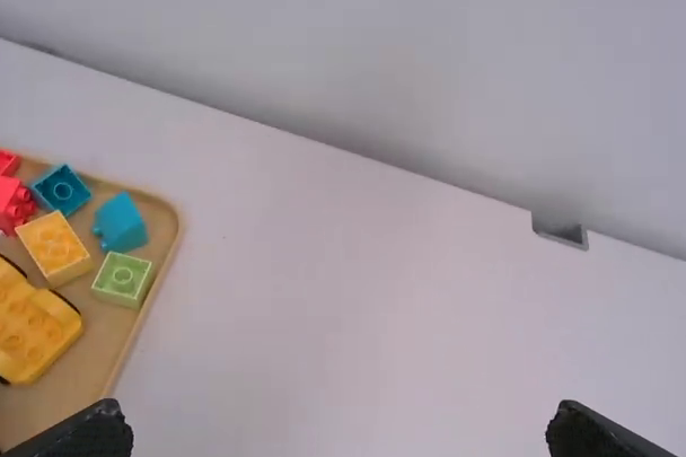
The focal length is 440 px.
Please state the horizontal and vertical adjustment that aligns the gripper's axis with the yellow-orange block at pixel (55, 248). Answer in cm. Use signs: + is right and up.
(-20.2, -5.5)
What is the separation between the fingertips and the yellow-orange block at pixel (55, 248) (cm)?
30.3
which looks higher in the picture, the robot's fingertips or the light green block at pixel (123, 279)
the light green block at pixel (123, 279)
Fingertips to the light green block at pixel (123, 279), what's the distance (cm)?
27.8
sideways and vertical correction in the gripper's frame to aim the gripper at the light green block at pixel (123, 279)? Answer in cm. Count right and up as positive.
(-15.6, -7.9)
